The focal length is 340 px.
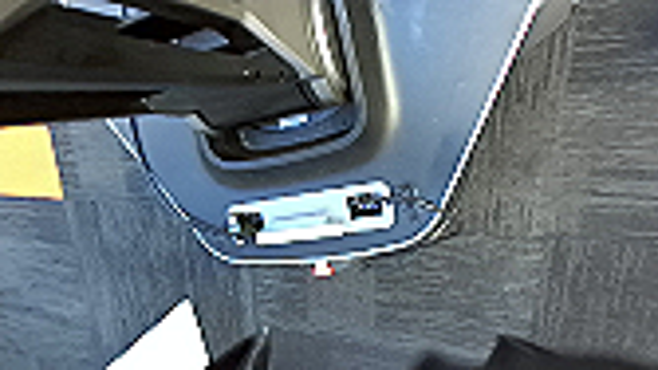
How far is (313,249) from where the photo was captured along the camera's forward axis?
420 mm

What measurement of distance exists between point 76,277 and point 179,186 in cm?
83.3

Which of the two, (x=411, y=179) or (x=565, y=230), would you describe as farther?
(x=565, y=230)

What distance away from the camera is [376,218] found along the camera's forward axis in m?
0.40

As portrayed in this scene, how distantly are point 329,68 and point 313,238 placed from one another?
199 mm

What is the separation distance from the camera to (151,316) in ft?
3.16

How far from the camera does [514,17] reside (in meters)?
0.33

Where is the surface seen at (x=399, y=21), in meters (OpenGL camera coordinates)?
(0.074, 0.172, -0.364)

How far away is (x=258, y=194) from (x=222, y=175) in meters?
0.06

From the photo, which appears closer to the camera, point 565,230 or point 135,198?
point 565,230

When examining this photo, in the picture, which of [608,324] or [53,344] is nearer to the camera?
[608,324]

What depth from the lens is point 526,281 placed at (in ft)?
2.08

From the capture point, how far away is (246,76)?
0.25 m

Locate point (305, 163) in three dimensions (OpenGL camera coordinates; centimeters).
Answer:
(-2.8, 2.5, -40.5)

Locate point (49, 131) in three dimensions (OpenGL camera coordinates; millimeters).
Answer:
(-762, 145, -915)

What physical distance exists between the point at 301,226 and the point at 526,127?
42.8 centimetres

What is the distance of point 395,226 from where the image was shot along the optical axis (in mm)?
394

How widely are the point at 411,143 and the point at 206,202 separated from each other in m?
0.28

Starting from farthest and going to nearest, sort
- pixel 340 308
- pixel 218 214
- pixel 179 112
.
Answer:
pixel 340 308, pixel 218 214, pixel 179 112

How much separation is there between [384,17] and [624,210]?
1.686 ft

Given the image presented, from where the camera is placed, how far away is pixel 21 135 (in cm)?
94.9

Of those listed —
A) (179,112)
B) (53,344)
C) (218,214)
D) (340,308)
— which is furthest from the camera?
(53,344)

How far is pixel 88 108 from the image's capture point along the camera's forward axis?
0.23m
